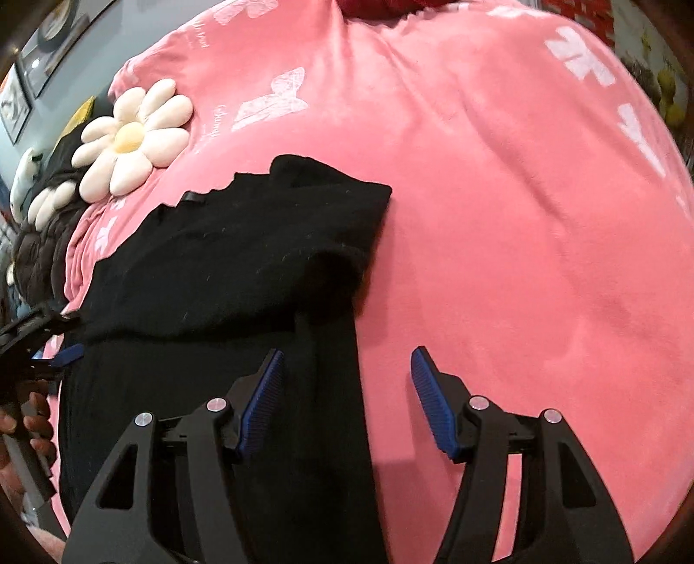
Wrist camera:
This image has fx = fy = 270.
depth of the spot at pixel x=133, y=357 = 15 centimetres
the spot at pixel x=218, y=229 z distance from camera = 19 centimetres
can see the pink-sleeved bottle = nope
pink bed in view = yep
